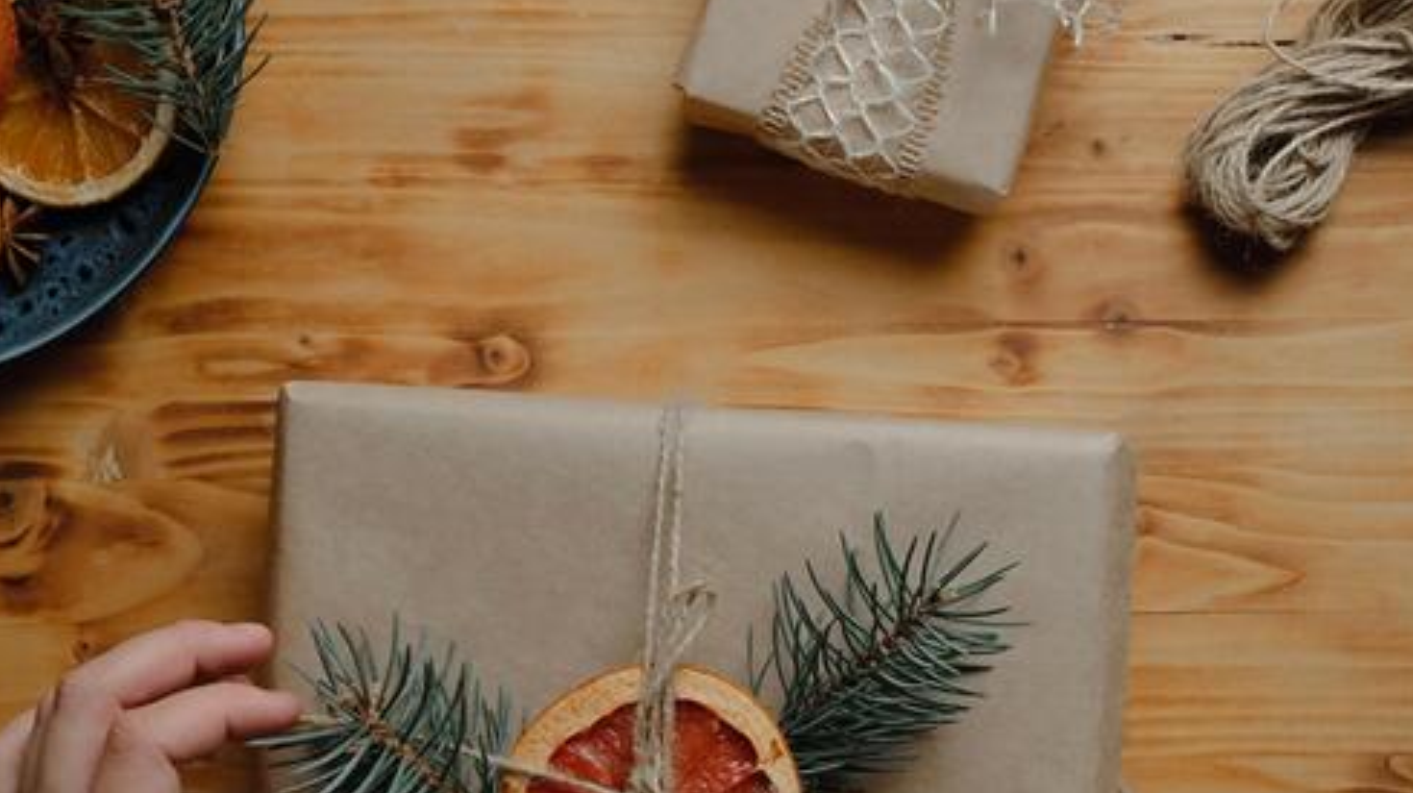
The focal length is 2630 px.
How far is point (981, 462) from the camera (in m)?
0.768
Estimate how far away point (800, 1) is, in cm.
81.0
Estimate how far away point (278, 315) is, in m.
0.854
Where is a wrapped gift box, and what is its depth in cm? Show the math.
Position in the image: (575, 601)
Edges: (272, 670), (1111, 739)
Apparent size = sqrt((1111 - 272)**2 + (739 - 670)**2) = 842 px
True size ~ 24.6 cm
Depth = focal length * true size / apparent size = 2630 * 24.6 / 842 = 76.8 cm
